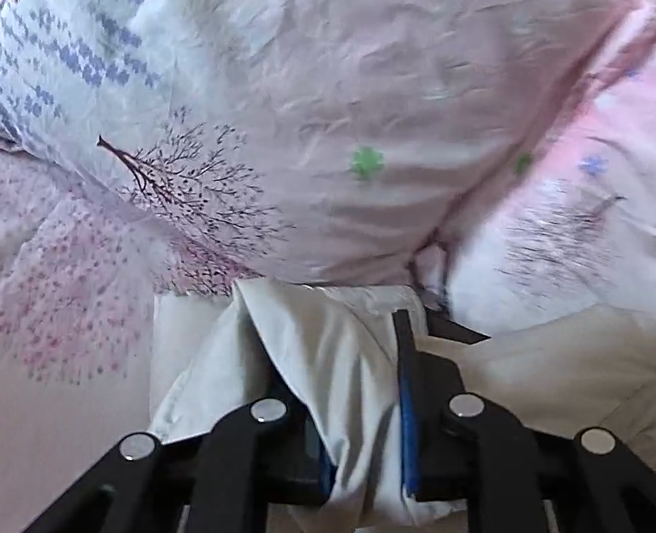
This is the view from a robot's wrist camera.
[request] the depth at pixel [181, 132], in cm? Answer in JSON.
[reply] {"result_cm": 24}
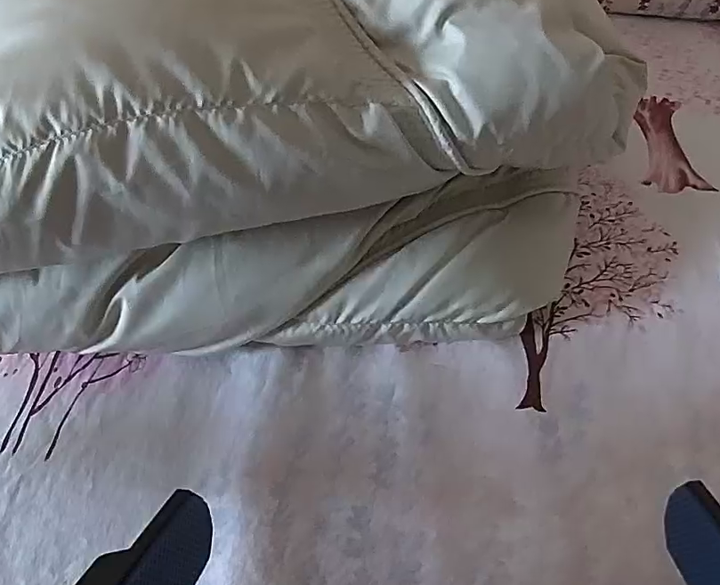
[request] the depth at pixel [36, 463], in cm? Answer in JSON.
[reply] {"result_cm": 16}
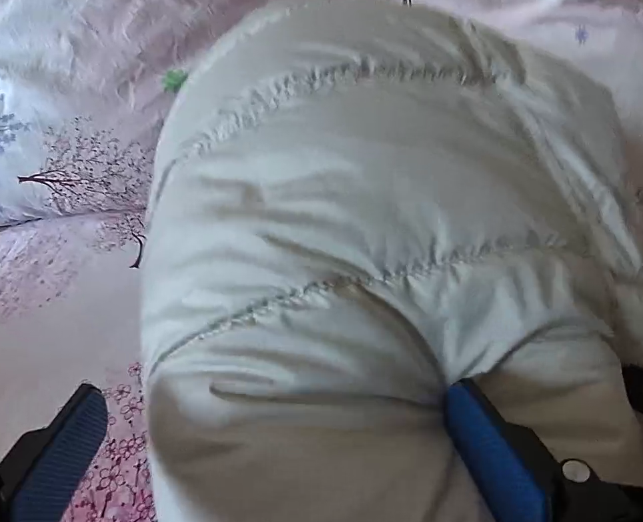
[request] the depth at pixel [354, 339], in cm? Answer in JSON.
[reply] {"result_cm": 10}
